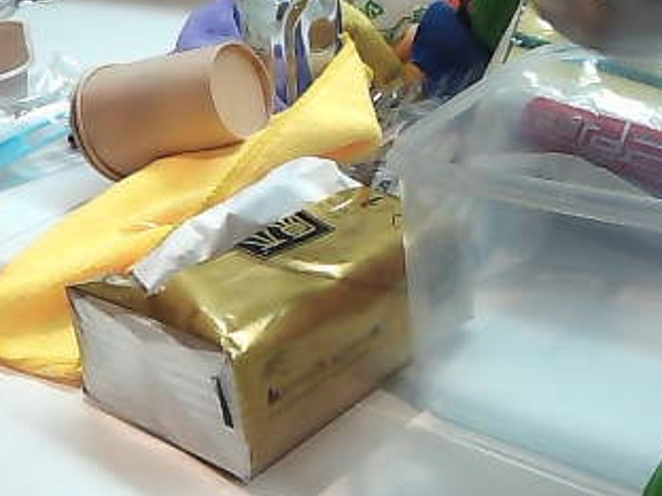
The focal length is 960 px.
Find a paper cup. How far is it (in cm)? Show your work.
Position in the image: (204, 98)
Opposite edges: (75, 134), (267, 74)
Apparent size = √((267 − 75)² + (134 − 74)²) = 201 px
Physical size ≈ 11.7 cm
Distance from the camera = focal length × physical size ÷ apparent size = 960 × 11.7 ÷ 201 = 55.9 cm
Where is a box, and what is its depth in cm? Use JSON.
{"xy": [601, 321], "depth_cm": 29.4}
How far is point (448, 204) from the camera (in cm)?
31.2
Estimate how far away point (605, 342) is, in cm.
29.8
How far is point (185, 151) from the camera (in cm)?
54.0
